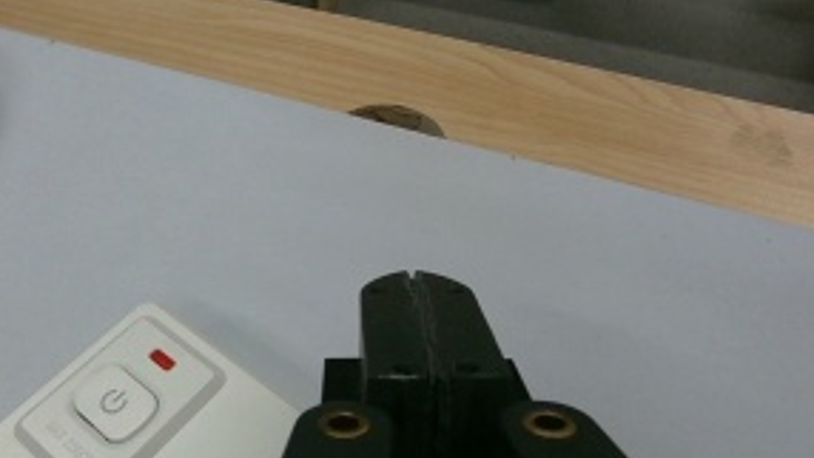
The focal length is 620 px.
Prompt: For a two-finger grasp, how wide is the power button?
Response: 12 mm

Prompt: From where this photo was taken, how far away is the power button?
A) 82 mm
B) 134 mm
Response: B

